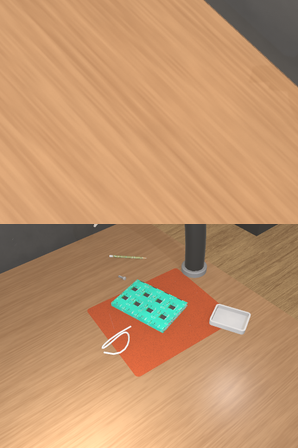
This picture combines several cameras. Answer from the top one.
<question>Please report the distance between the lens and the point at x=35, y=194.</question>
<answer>Around 10.6 inches.</answer>
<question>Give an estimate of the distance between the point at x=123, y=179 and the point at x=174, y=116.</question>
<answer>Around 2.6 inches.</answer>
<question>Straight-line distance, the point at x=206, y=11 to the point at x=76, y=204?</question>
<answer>Around 7.7 inches.</answer>
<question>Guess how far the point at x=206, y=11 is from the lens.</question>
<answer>Around 11.8 inches.</answer>
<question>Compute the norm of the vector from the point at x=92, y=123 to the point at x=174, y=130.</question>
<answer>Around 2.6 inches.</answer>
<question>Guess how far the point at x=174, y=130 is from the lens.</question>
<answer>Around 10.9 inches.</answer>
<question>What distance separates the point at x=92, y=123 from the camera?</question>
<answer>Around 11.1 inches.</answer>
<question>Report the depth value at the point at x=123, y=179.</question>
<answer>Around 10.6 inches.</answer>
